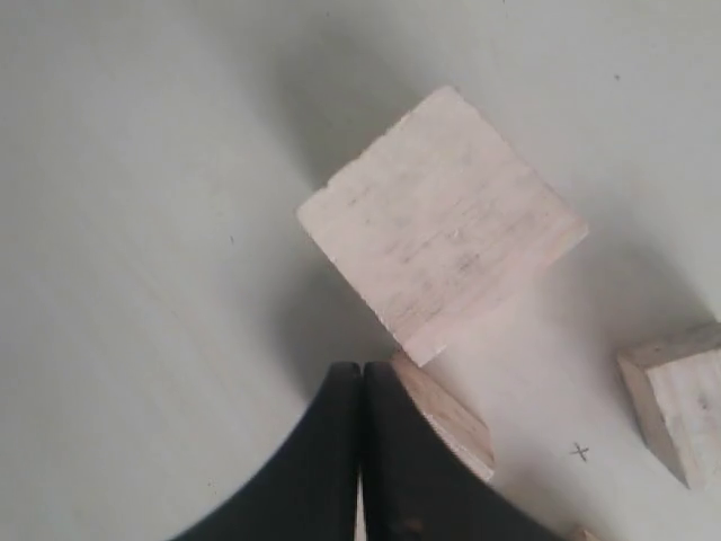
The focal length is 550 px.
Input: From the viewpoint of this shot, is point <134, 239> under 60 cm away? Return JSON.
Output: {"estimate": true}
Input: How far is point <134, 239> away from point <168, 144> in centimetres? Return JSON.
Output: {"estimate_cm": 5.9}
Input: Distance of point <168, 144> from the lens in centimetres? Return JSON.
Output: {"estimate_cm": 32.6}
Input: Point <400, 249> or point <385, 18>: which one is farther away from the camera? Return JSON.
Output: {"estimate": "point <385, 18>"}
Input: For this image, determine the depth of point <711, 321>. Use centimetres. Return JSON.
Output: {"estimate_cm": 26.1}
Input: Does point <585, 396> or point <188, 134> sit farther from the camera? Return JSON.
Output: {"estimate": "point <188, 134>"}
Input: Please compute the straight-line distance between point <385, 18> and point <585, 396>. Use centimetres. Return JSON.
Output: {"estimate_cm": 21.9}
